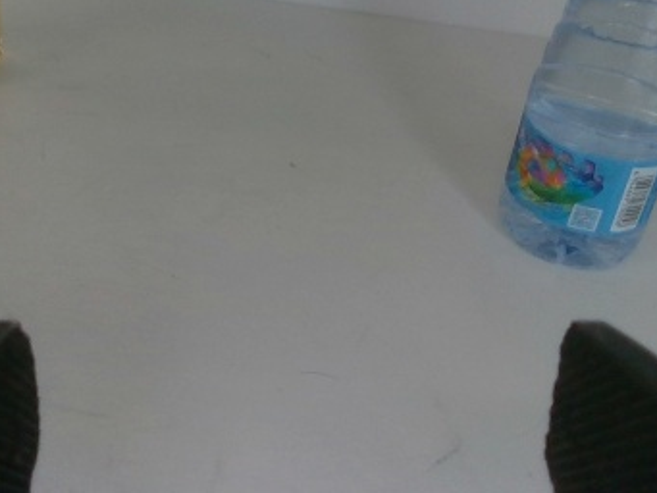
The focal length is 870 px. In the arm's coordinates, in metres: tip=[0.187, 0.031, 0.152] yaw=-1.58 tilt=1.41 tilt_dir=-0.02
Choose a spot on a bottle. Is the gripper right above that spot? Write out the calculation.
Bottle: pixel (615, 79)
Going straight down, the gripper lands: below the picture
Gap right in the picture ≈ 0.144 m
Gap up in the picture ≈ 0.235 m
Picture right, in the arm's axes = (cos(yaw), sin(yaw)) = (cos(-1.58), sin(-1.58)) = (-0.009, -1.000)
Picture up, in the arm's axes = (-sin(yaw), cos(yaw)) = (1.000, -0.009)
Move = gap right × picture right + gap up × picture up = 0.144 × (-0.009, -1.000) + 0.235 × (1.000, -0.009) = (0.234, -0.146) m
Goal = tip + move = (0.187, 0.031) + (0.234, -0.146) = (0.421, -0.115) m
Distance to move = √(0.234² + (-0.146)²) = 0.276 m
Lined up (within 0.02 m)? 0.276 ≥ 0.02, so no
